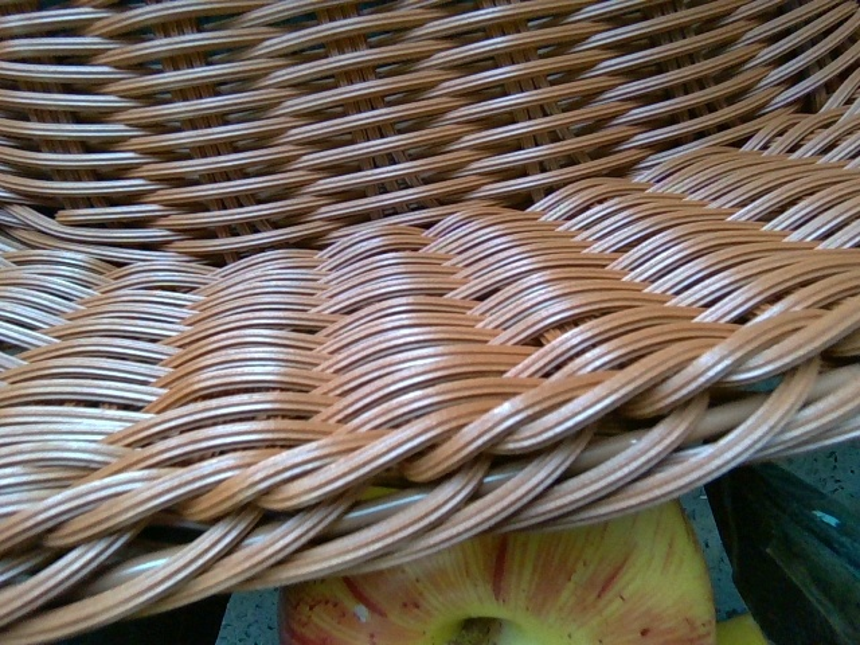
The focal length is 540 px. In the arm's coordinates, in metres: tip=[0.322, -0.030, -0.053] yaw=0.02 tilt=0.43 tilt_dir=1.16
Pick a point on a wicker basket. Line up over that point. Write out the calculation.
Wicker basket: at (219, 131)
Spot straight below the gripper: (476, 442)
Offset right in the picture ≈ -0.049 m
Offset up in the picture ≈ 0.058 m
Picture right, in the arm's axes = (cos(yaw), sin(yaw)) = (cos(0.02), sin(0.02)) = (1.000, 0.020)
Picture up, in the arm's axes = (-sin(yaw), cos(yaw)) = (-0.020, 1.000)
Move = offset right * picture right + offset up * picture up = -0.049 * (1.000, 0.020) + 0.058 * (-0.020, 1.000) = (-0.050, 0.057) m
New position = tip + move = (0.322, -0.030) + (-0.050, 0.057) = (0.272, 0.027) m
Length of the move = sqrt((-0.050)^2 + 0.057^2) = 0.076 m
Already lined up (within 0.02 m)? 0.076 >= 0.02, so no
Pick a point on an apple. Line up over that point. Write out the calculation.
Apple: at (622, 581)
Spot straight below the gripper: (476, 442)
Offset right in the picture ≈ 0.012 m
Offset up in the picture ≈ -0.009 m
Picture right, in the arm's axes = (cos(yaw), sin(yaw)) = (cos(0.02), sin(0.02)) = (1.000, 0.020)
Picture up, in the arm's axes = (-sin(yaw), cos(yaw)) = (-0.020, 1.000)
Move = offset right * picture right + offset up * picture up = 0.012 * (1.000, 0.020) + (-0.009) * (-0.020, 1.000) = (0.012, -0.009) m
New position = tip + move = (0.322, -0.030) + (0.012, -0.009) = (0.334, -0.039) m
Length of the move = sqrt(0.012^2 + (-0.009)^2) = 0.015 m
Already lined up (within 0.02 m)? 0.015 < 0.02, so yes
